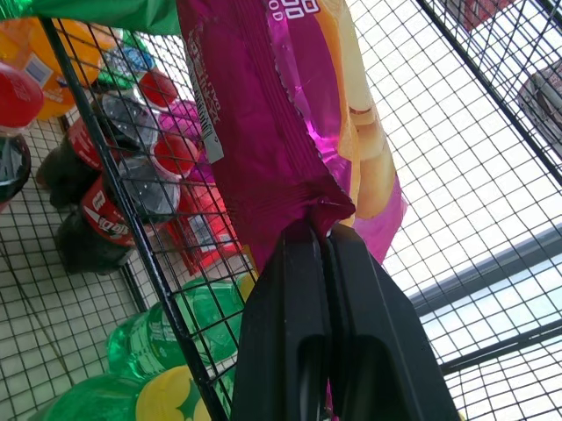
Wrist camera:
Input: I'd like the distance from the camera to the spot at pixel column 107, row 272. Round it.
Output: 34 cm.
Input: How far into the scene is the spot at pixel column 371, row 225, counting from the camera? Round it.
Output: 14 cm.
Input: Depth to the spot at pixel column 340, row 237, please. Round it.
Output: 8 cm.
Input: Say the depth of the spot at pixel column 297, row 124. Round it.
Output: 10 cm.
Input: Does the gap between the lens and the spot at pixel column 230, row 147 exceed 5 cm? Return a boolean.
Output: True
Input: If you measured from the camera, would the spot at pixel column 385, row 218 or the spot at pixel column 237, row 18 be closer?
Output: The spot at pixel column 237, row 18.
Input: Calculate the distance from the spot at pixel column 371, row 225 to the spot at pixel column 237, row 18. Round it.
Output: 9 cm.
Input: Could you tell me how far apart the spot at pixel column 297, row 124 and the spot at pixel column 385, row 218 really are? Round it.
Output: 7 cm.
